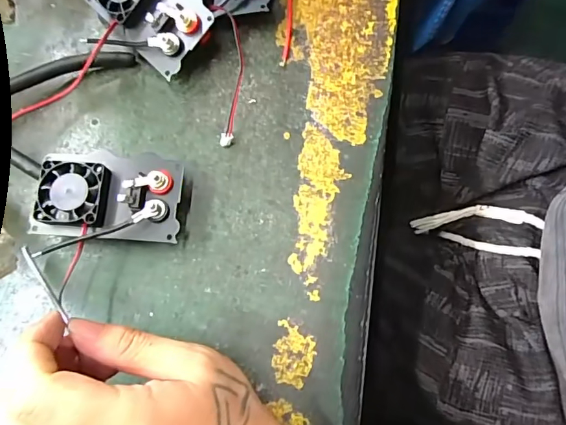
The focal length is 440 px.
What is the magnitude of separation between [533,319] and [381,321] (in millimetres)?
122

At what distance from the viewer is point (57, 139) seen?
315mm

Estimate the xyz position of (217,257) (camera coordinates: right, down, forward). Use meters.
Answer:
(-0.044, 0.030, 0.294)

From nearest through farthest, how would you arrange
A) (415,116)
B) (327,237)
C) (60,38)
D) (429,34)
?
(327,237), (60,38), (415,116), (429,34)

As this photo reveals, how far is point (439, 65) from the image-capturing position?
454 mm

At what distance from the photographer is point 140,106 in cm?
31.9

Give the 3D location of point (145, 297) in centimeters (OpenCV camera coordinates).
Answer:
(-9.0, 5.6, 28.8)

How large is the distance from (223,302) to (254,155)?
104mm

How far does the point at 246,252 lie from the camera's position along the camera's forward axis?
0.294 m

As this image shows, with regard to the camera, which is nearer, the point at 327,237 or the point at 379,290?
the point at 327,237

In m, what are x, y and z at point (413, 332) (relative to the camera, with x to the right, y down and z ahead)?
(0.112, 0.102, 0.375)

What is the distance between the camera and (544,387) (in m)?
0.330

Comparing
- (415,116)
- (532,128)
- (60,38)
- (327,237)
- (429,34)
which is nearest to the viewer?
(327,237)

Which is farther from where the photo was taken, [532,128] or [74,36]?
[532,128]

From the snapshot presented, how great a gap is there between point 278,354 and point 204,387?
0.081 meters

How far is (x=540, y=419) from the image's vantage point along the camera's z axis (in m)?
0.326

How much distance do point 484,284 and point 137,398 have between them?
0.295 meters

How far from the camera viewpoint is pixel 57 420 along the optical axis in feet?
0.557

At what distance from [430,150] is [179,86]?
25.8cm

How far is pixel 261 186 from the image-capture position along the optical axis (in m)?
0.305

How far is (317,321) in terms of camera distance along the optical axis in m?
0.281

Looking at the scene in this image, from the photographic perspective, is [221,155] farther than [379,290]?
No

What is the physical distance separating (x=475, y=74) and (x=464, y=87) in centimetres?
1.8
